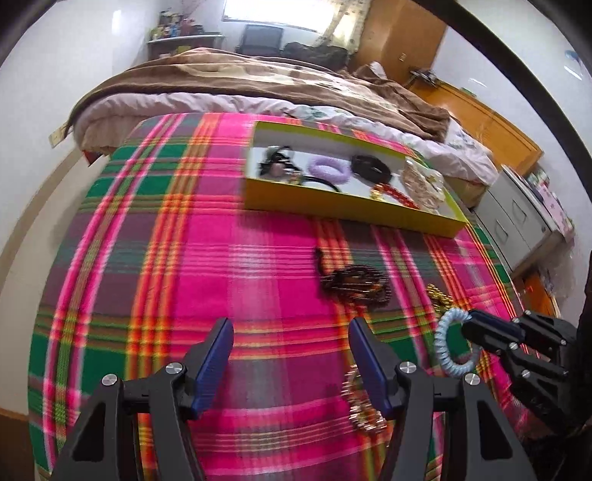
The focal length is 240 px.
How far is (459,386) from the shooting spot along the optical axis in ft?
0.19

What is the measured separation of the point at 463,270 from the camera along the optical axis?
237 mm

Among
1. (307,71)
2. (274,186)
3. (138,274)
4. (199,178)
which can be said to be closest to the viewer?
(138,274)

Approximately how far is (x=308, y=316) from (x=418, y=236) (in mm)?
176

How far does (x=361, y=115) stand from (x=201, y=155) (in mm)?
731

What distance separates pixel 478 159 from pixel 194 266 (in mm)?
1352

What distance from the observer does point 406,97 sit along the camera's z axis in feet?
4.31

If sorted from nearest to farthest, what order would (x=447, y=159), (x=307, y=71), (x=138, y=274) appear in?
(x=138, y=274), (x=447, y=159), (x=307, y=71)

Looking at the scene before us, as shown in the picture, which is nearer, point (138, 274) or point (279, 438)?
point (279, 438)

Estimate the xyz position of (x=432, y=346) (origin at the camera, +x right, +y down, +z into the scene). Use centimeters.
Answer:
(11.7, 8.7, 16.0)

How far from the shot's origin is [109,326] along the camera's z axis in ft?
0.37

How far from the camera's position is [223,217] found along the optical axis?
20.1 cm

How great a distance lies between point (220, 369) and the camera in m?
0.09

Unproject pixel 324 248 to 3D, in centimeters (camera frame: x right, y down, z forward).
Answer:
(2.5, 0.7, 20.4)

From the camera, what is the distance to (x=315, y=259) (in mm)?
190

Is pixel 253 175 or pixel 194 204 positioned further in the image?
pixel 253 175

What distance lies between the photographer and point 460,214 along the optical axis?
0.865 ft

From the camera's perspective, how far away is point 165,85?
0.53m

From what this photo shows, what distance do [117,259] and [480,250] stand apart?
0.45 meters

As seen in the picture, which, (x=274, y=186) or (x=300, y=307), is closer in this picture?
(x=300, y=307)

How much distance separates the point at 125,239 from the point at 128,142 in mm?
204

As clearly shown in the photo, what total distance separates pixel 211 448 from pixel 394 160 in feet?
1.35

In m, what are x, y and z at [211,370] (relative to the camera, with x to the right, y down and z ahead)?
(-0.034, 0.051, 0.079)
